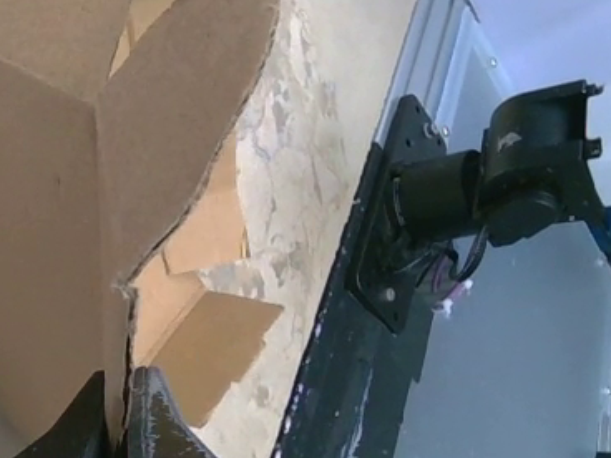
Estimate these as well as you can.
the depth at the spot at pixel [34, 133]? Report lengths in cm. roughly 15.1 cm
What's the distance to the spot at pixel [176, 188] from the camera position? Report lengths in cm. roughly 12.3 cm
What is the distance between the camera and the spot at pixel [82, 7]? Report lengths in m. roughly 0.145 m
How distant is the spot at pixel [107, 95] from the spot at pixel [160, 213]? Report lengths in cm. roughly 2.7 cm
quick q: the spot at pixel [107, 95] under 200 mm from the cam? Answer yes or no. yes
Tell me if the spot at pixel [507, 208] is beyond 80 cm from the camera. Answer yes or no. no
